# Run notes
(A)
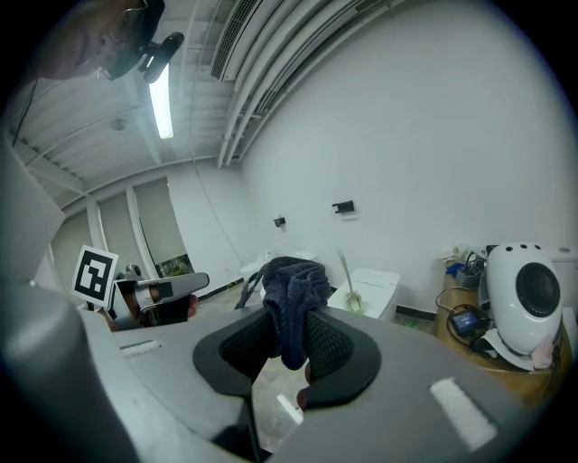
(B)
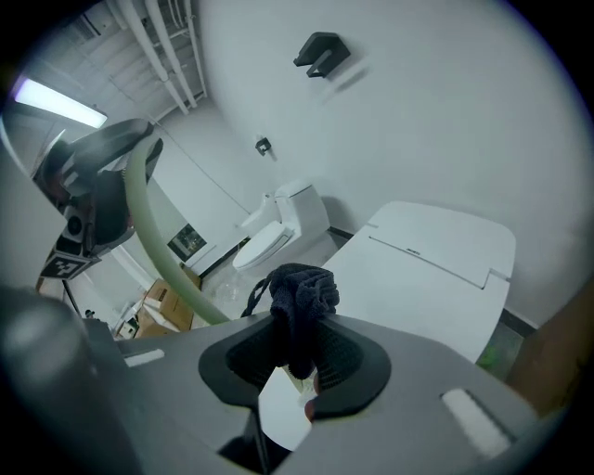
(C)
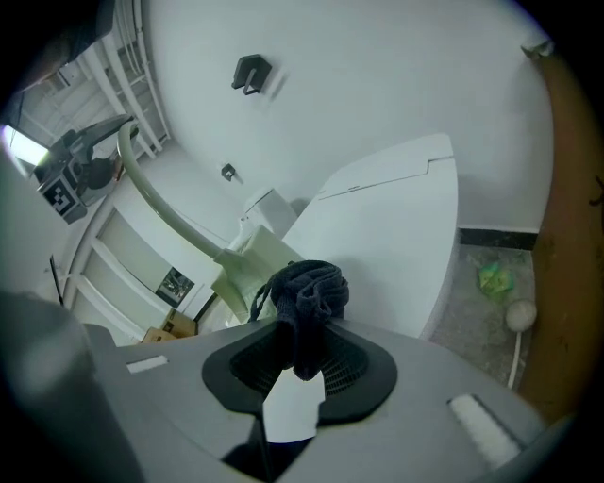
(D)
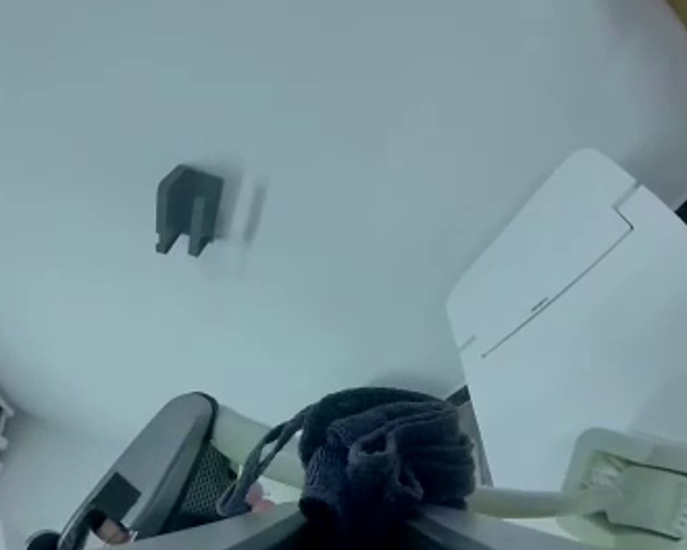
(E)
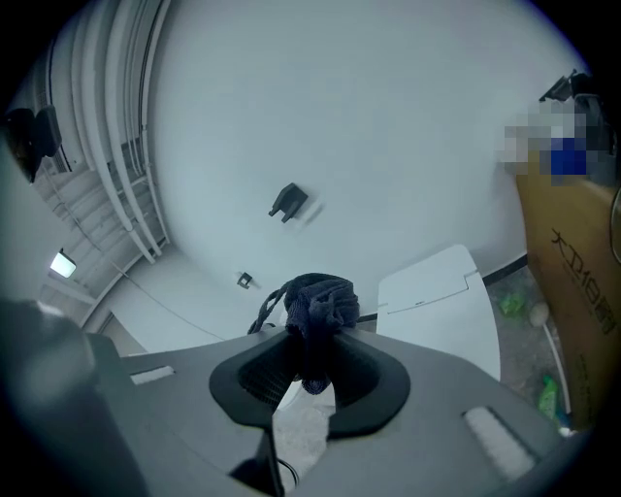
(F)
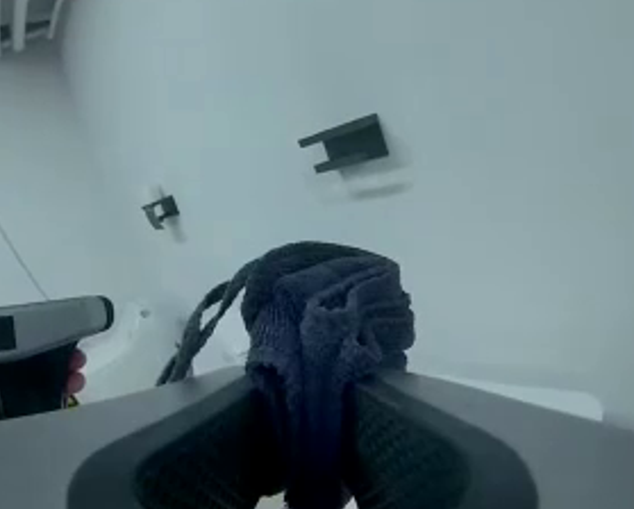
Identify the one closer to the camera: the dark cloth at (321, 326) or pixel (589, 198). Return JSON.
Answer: {"answer": "dark cloth at (321, 326)"}
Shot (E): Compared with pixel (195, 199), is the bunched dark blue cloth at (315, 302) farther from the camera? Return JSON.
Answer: {"answer": false}
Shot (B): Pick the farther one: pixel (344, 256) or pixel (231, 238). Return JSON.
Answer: {"answer": "pixel (231, 238)"}
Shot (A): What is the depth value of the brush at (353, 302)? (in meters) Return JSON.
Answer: {"answer_m": 0.71}
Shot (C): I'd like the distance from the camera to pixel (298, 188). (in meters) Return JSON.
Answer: {"answer_m": 0.96}
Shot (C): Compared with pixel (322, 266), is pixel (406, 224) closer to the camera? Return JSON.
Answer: {"answer": false}
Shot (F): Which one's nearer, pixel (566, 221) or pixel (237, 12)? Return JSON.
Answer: {"answer": "pixel (566, 221)"}
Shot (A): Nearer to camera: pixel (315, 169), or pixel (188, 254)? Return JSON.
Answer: {"answer": "pixel (315, 169)"}
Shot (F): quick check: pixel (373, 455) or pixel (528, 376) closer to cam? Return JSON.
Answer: {"answer": "pixel (373, 455)"}
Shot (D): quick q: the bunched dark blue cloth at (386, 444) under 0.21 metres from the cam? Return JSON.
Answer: {"answer": true}
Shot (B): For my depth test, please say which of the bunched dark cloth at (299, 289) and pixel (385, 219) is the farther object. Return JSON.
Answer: {"answer": "pixel (385, 219)"}
